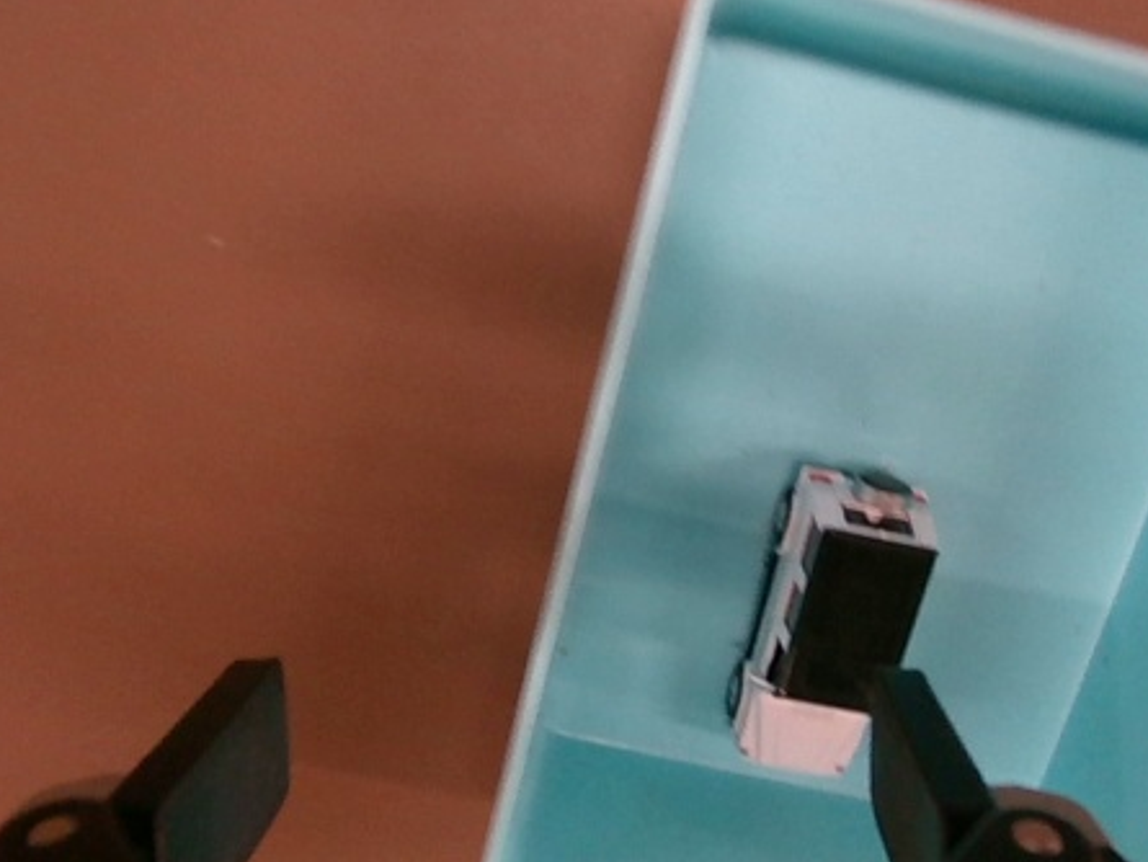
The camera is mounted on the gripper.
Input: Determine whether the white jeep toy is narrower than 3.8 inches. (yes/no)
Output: yes
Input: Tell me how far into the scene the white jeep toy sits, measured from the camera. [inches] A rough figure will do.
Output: 14
